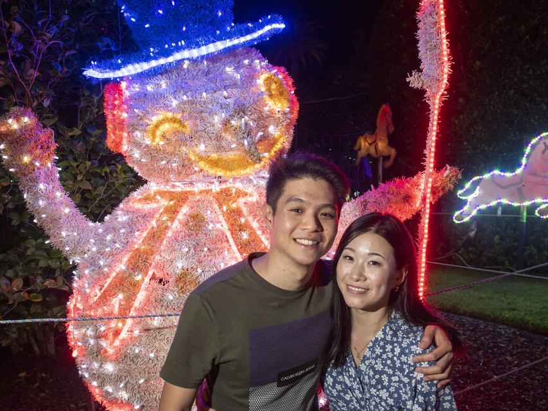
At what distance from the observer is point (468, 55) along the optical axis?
6.87 m

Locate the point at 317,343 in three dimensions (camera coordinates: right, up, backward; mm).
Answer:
(162, -517, -1726)

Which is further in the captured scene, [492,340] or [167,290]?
[492,340]

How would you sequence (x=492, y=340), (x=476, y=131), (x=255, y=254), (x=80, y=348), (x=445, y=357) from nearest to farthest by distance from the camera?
(x=445, y=357), (x=255, y=254), (x=80, y=348), (x=492, y=340), (x=476, y=131)

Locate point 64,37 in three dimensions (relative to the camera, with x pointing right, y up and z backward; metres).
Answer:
(-1.54, 1.24, -3.45)

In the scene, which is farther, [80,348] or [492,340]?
[492,340]

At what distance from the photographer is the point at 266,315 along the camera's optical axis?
1.63 meters

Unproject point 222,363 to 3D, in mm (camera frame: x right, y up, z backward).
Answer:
(-180, -555, -1633)

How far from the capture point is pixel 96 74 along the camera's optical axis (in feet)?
7.28

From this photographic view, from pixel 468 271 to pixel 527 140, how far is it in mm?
2111

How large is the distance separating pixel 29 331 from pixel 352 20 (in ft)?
26.3

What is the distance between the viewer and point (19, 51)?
3.34m

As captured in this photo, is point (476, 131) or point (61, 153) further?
point (476, 131)

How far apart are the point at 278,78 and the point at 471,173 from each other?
5.45m

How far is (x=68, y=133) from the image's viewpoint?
3395mm

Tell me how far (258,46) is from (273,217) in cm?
707

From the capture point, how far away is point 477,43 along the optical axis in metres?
6.71

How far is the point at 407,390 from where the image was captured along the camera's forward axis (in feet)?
5.06

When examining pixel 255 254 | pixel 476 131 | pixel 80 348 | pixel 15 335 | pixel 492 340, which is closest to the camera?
pixel 255 254

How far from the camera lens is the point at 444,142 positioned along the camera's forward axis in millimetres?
7224

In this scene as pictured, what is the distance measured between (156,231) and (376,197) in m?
1.24

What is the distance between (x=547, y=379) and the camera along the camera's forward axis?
3.68 metres

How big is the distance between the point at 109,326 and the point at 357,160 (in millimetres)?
5847
